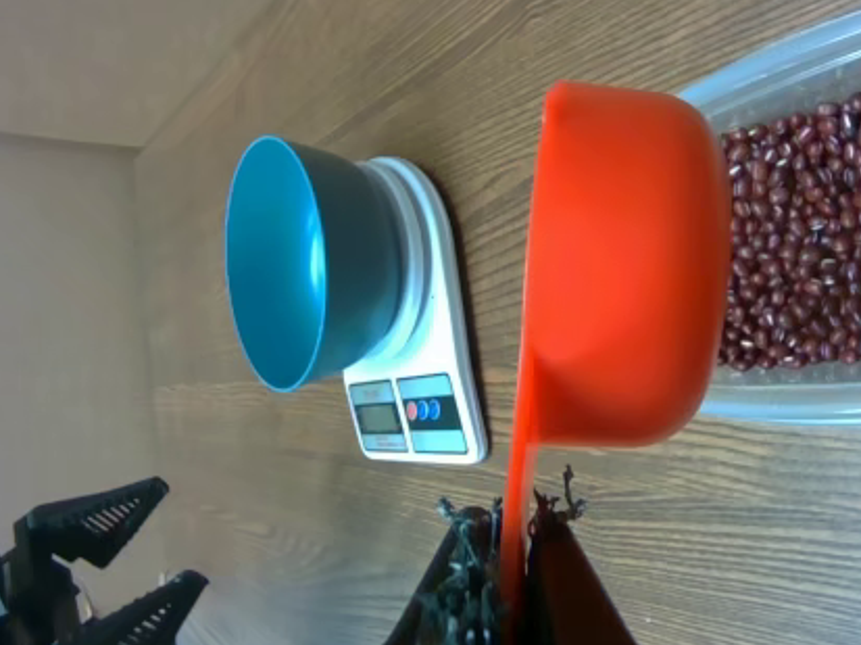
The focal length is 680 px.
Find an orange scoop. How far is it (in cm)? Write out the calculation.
Position in the image: (628, 209)
Endpoints: (523, 344), (714, 361)
Apparent span = sqrt((714 - 523)**2 + (361 - 344)**2) = 192 px
Real span ~ 2.7 cm
Distance = focal length * real span / apparent span = 680 * 2.7 / 192 = 9.6 cm
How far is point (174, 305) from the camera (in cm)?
95.8
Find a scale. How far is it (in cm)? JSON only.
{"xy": [411, 387], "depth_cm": 47.3}
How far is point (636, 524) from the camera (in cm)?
35.9
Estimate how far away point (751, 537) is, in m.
0.310
